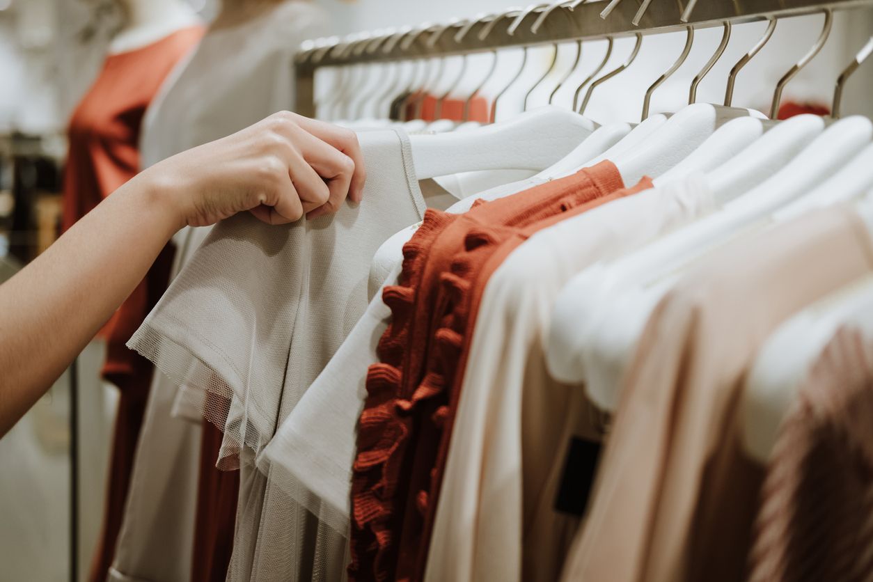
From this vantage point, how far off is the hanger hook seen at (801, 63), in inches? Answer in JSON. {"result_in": 25.5}
